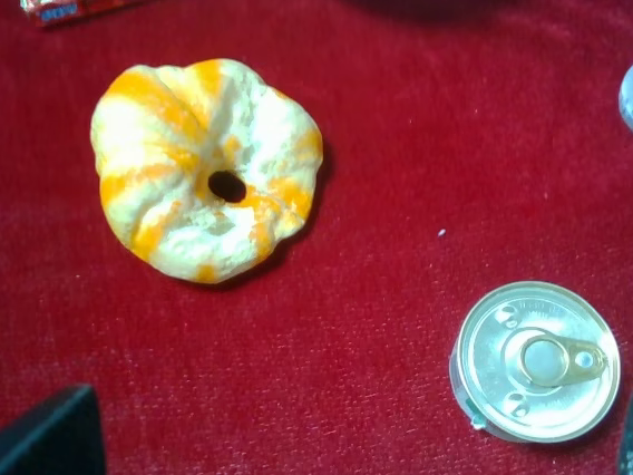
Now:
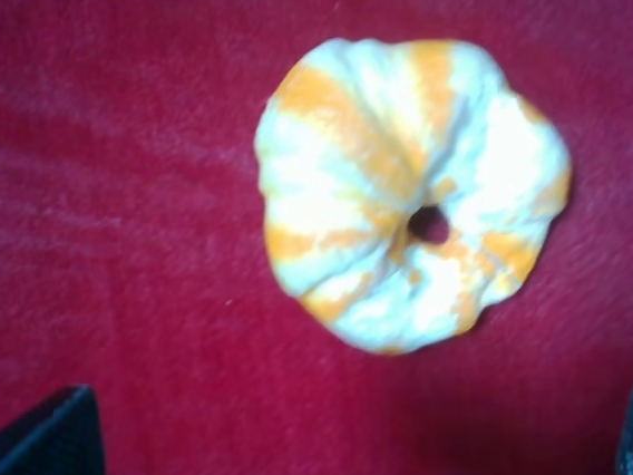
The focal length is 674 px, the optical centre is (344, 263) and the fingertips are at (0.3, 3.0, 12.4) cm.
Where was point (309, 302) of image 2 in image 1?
[136, 242]
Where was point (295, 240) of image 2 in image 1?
[119, 180]
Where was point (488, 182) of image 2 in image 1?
[261, 139]
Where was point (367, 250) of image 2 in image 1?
[174, 180]
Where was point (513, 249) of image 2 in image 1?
[291, 191]
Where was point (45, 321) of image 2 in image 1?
out of view
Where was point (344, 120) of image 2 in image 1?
[145, 90]
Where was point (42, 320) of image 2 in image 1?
out of view
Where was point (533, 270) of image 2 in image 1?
[312, 214]
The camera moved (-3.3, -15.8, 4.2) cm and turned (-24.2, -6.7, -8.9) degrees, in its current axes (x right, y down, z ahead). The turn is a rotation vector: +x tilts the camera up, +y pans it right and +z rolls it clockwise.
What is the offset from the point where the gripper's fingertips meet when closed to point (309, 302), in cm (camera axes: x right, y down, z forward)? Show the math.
Same point in image 1: (136, 242)
Lens distortion: small
With the camera's turn undone = (136, 242) rotated by (24.2, 6.7, 8.9) degrees = (231, -90)
Parallax in y = -90 - 302 = -392 px
Pixels from centre = -90 - 263 = -353 px
Depth = (focal length · move down - pixels from centre · move ahead) / parallax = (674 · (-15.8) - (-353) · 4.2) / (-392) = (-10649.2 - (-1482.6)) / (-392) = -9166.6 / (-392) = 23.4 cm
Right of the camera = (x - centre x) · depth / focal length = (309 - 344) · 23.4 / 674 = -1.2 cm
Down from the camera = (y - centre y) · depth / focal length = (302 - 263) · 23.4 / 674 = 1.4 cm
Offset = (right, down, depth) - fingertips = (-1.2, 1.4, 23.4) - (0.3, 3.0, 12.4) = (-1.5, -1.6, 11.0) cm
If I closed now, would that point be between the fingertips? no
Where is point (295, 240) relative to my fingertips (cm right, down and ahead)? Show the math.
Same point in image 1: (119, 180)
Lens distortion: small
With the camera's turn undone = (119, 180) rotated by (24.2, 6.7, 8.9) degrees = (216, -171)
Parallax in y = -171 - 240 = -411 px
Pixels from centre = -171 - 263 = -434 px
Depth = (focal length · move down - pixels from centre · move ahead) / parallax = (674 · (-15.8) - (-434) · 4.2) / (-411) = (-10649.2 - (-1822.8)) / (-411) = -8826.4 / (-411) = 21.5 cm
Right of the camera = (x - centre x) · depth / focal length = (295 - 344) · 21.5 / 674 = -1.6 cm
Down from the camera = (y - centre y) · depth / focal length = (240 - 263) · 21.5 / 674 = -0.7 cm
Offset = (right, down, depth) - fingertips = (-1.6, -0.7, 21.5) - (0.3, 3.0, 12.4) = (-1.9, -3.7, 9.1) cm
If I closed now, would that point be between the fingertips? no
